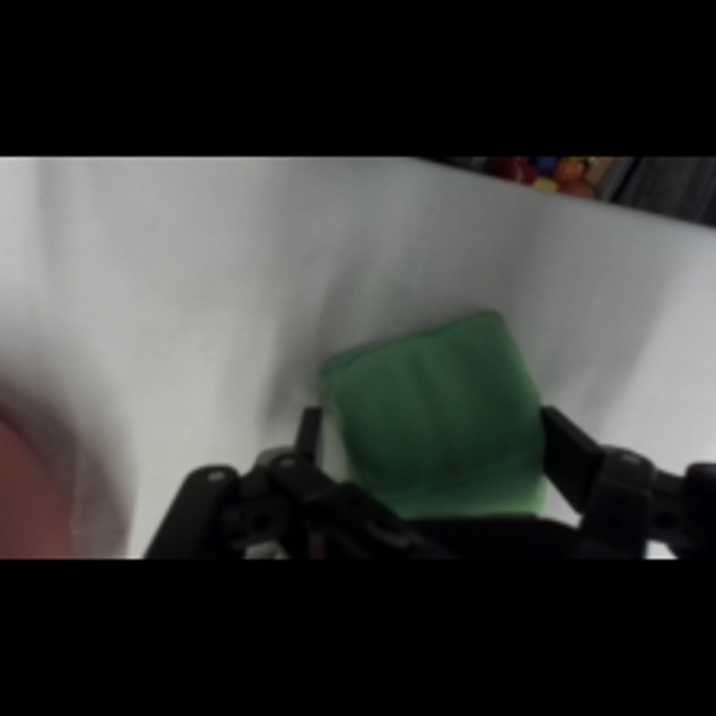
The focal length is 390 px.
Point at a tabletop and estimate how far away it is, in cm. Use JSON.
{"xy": [193, 289], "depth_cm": 15.9}
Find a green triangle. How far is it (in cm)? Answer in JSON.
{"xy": [436, 420], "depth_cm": 14.1}
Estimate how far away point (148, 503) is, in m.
0.178
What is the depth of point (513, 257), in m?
0.159
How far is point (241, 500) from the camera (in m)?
0.101
